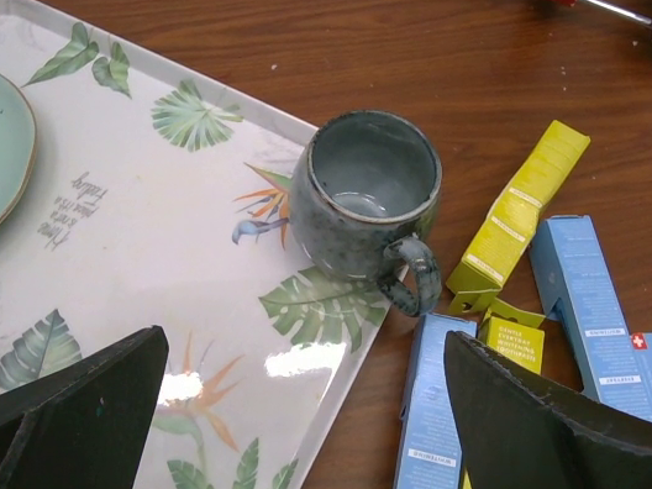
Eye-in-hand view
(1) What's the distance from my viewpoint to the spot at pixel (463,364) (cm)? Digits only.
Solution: 12.7
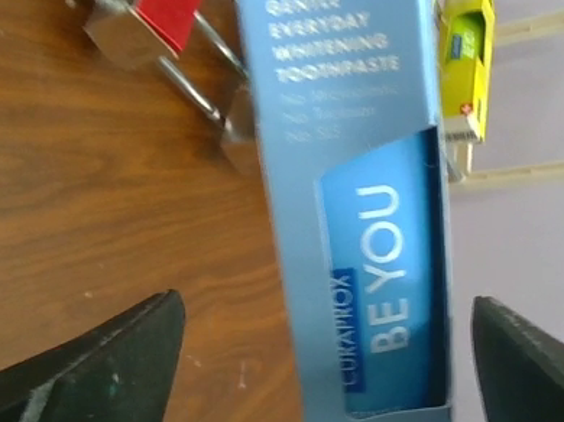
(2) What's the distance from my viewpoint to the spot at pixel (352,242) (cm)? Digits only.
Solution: 12.1
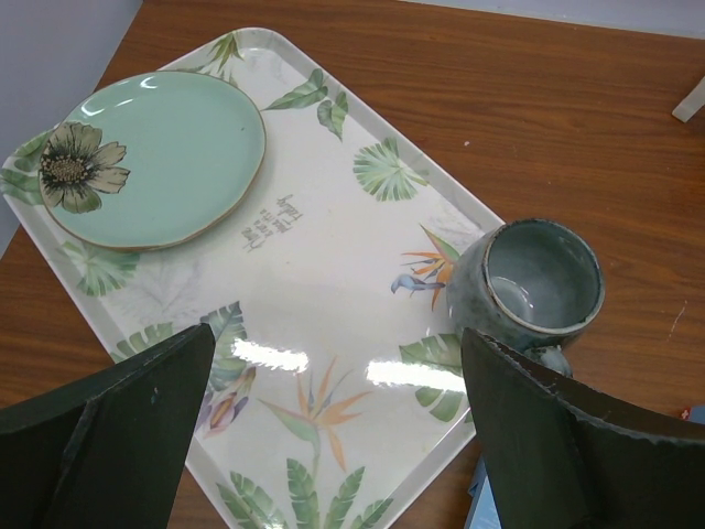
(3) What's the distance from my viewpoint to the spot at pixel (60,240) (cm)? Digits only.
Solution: 36.6
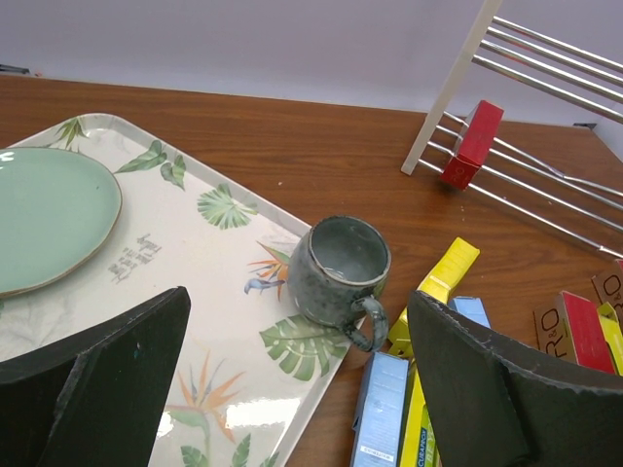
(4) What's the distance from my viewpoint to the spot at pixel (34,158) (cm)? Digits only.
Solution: 42.7
